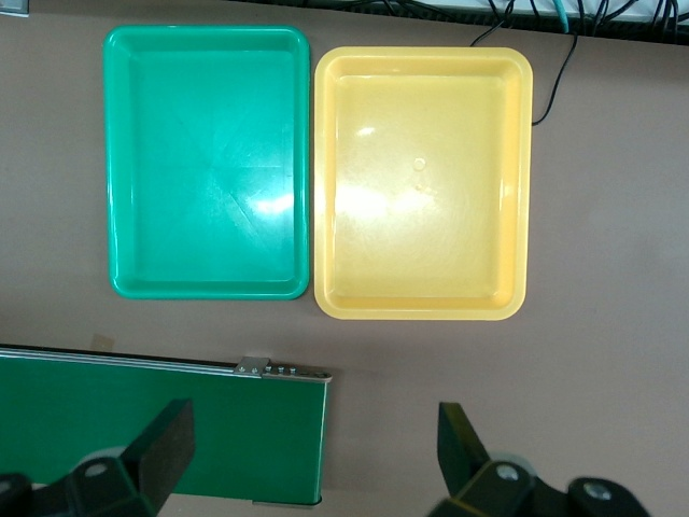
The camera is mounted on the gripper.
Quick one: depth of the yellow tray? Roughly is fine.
0.54 metres

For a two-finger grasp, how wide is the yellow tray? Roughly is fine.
0.26 metres

